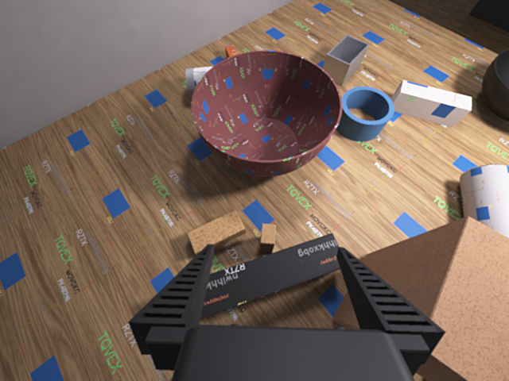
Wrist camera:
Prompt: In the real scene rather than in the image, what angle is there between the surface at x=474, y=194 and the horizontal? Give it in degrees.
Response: 75

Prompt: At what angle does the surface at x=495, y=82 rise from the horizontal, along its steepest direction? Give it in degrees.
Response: 85

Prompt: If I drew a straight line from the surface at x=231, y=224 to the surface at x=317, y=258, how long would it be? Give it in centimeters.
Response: 13.2

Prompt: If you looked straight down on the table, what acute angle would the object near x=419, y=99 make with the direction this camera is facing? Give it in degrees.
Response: 64

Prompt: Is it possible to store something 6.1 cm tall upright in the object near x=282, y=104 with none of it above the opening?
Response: Yes

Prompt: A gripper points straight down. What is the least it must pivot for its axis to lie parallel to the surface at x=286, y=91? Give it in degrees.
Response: 24

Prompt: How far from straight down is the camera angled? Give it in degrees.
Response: 25

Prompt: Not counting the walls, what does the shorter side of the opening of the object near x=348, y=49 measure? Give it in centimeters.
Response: 4.8

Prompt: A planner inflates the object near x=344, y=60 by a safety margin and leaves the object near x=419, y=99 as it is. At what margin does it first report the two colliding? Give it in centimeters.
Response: 9.9

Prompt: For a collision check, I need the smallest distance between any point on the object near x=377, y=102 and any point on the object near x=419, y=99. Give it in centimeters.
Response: 3.0

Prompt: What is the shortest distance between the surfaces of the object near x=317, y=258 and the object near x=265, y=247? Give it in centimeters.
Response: 0.7

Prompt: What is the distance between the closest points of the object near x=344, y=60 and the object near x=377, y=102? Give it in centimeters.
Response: 5.7

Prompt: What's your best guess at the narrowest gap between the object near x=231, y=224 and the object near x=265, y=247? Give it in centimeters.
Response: 2.5

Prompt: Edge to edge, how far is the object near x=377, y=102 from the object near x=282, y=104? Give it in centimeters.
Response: 4.8

